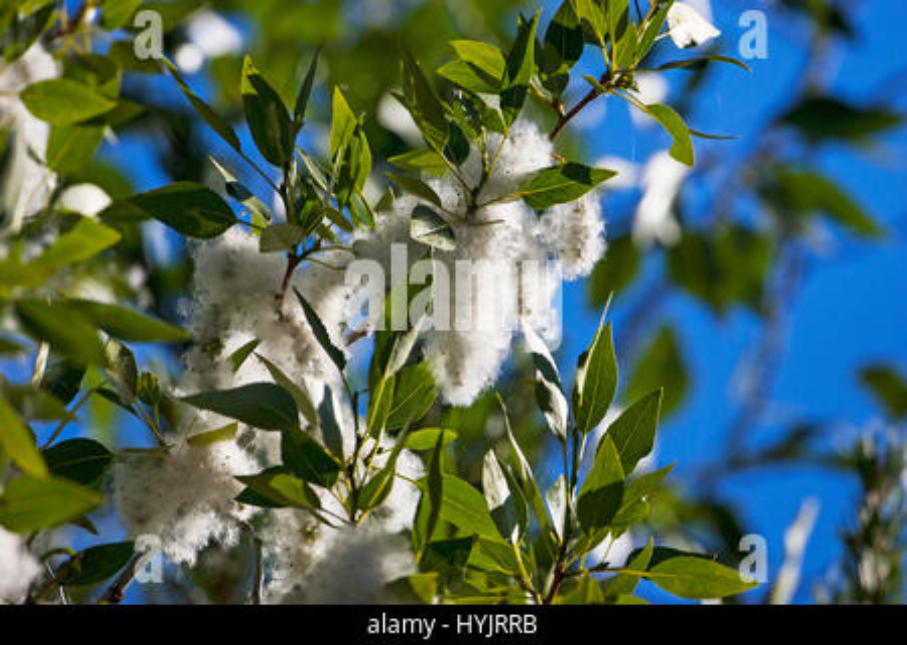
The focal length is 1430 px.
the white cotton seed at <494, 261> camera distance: 65.6 centimetres
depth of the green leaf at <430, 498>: 57.5 centimetres
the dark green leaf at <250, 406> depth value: 58.5 centimetres
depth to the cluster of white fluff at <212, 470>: 65.8 centimetres
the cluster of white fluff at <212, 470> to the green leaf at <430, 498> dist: 13.1 centimetres
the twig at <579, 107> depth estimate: 68.4 centimetres
